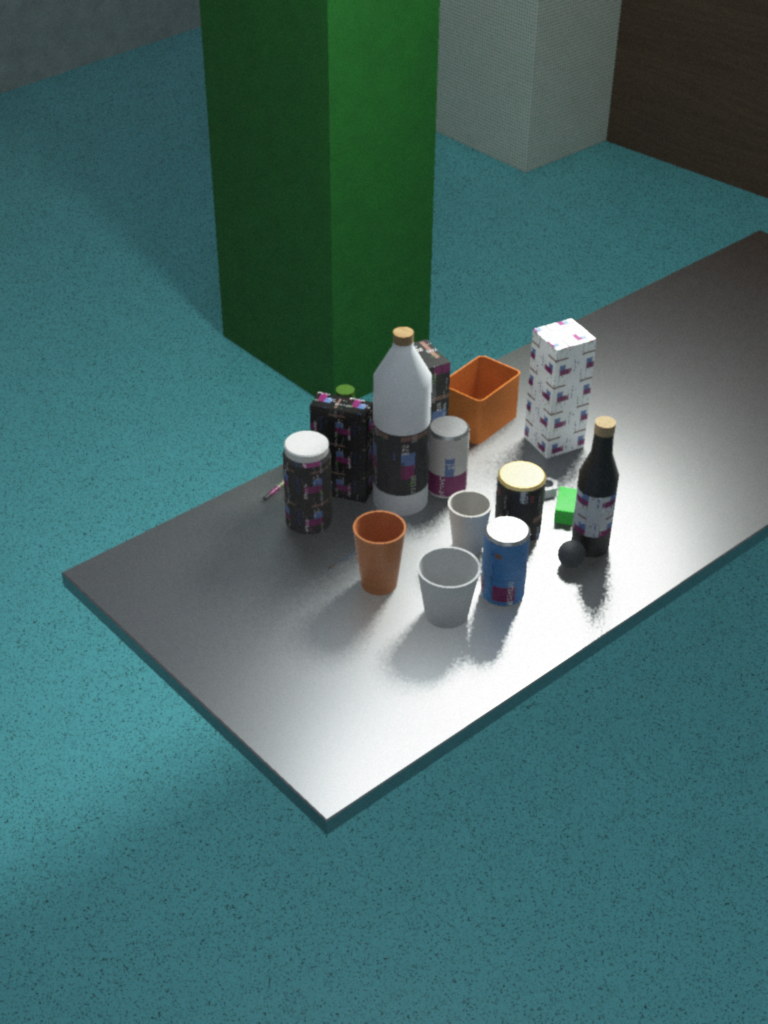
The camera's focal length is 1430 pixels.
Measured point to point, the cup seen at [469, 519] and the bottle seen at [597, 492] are 19cm apart.
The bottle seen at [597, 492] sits 211cm from the camera.
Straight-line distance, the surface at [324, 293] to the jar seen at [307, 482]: 153cm.
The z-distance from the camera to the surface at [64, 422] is 374cm.
